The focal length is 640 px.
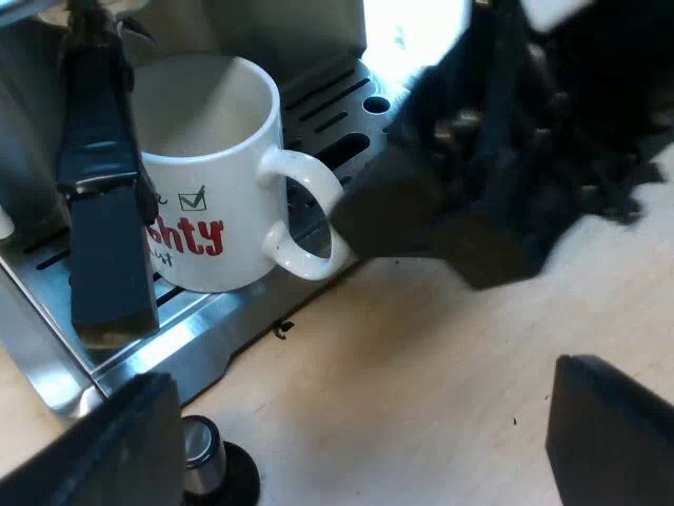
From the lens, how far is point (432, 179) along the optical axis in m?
0.148

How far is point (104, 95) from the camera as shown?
0.216 m

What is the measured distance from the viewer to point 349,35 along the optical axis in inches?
18.49

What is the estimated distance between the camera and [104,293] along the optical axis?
17.1 centimetres

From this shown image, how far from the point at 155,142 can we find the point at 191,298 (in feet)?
0.272

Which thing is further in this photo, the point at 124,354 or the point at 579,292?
the point at 579,292

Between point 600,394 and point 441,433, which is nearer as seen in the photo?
point 600,394

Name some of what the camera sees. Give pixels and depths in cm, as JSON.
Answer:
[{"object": "tamper", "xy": [205, 464], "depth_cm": 27.6}, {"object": "dark handle", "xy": [100, 211], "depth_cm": 18.8}, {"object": "table", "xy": [421, 358], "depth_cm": 38.5}, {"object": "mug", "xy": [211, 174], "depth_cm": 27.5}]

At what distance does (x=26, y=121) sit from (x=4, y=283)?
88 mm

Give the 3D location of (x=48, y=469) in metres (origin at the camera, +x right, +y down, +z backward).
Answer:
(-0.038, 0.026, -0.082)

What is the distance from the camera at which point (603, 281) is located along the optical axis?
0.425 metres

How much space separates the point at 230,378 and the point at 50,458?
29.3 centimetres

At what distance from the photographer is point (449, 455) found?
13.70 inches

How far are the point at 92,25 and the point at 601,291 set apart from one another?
1.097 ft

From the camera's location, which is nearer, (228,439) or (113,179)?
(113,179)

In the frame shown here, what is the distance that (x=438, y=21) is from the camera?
0.618 m

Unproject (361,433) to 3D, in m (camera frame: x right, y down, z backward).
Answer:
(0.009, 0.091, -0.355)

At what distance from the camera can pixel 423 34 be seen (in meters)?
0.604
